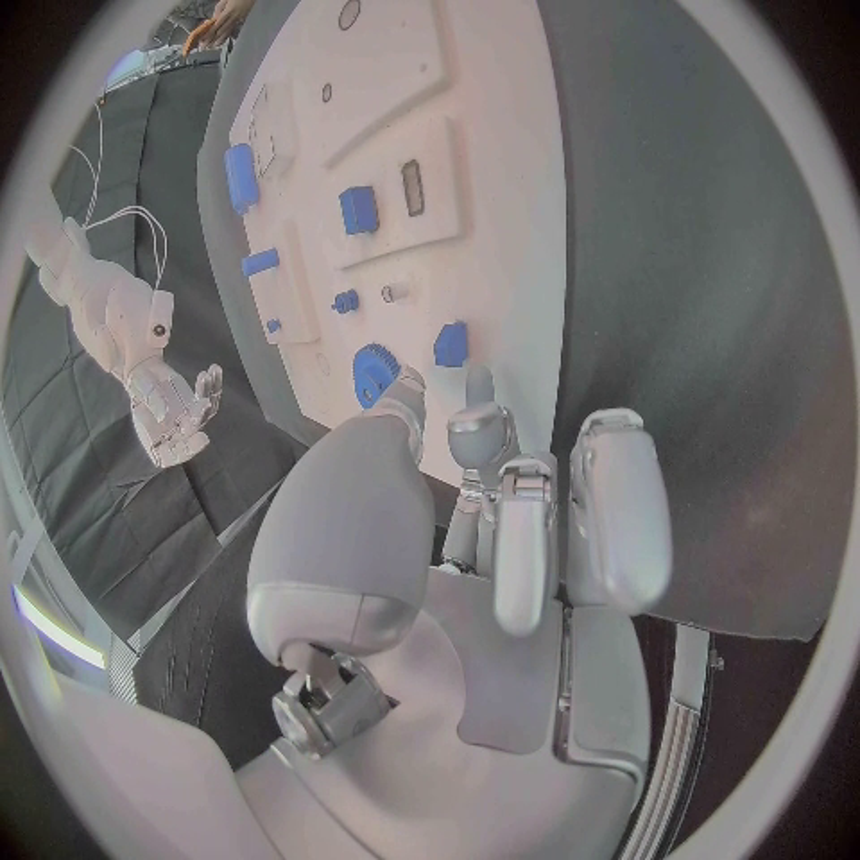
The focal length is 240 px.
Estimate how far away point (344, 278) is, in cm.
17.8
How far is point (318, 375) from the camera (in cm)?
28.6
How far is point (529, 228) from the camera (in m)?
0.094
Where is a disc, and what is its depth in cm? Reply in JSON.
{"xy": [373, 375], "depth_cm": 19.3}
